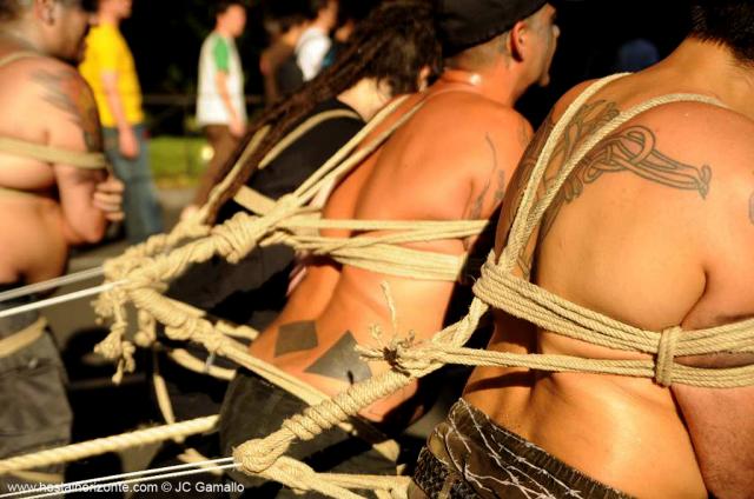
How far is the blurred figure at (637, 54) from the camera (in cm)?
446.1
